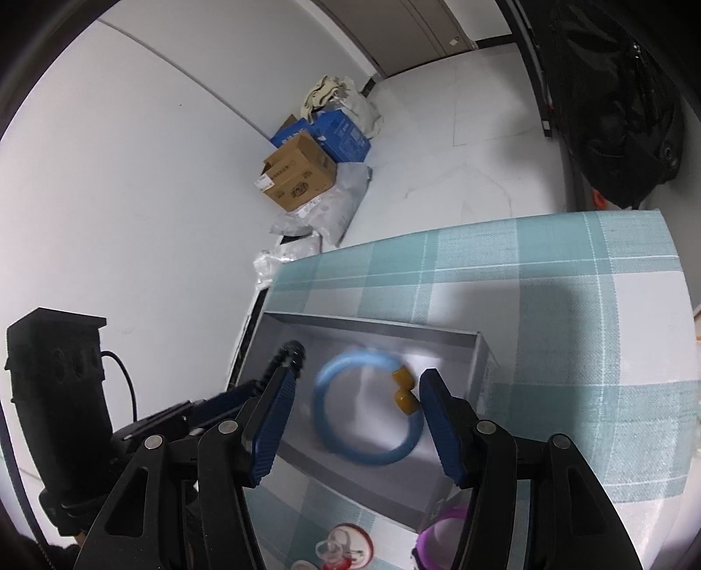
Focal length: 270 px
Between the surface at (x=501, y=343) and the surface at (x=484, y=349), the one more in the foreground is the surface at (x=484, y=349).
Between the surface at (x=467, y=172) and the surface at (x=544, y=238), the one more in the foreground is the surface at (x=544, y=238).
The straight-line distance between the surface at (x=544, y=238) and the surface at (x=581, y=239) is 3.1 cm.
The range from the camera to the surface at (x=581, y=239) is 14.2 cm.
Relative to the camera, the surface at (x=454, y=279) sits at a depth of 20.1 cm.
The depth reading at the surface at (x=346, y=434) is 18.9 cm.
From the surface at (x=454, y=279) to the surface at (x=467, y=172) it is 79.2 cm.
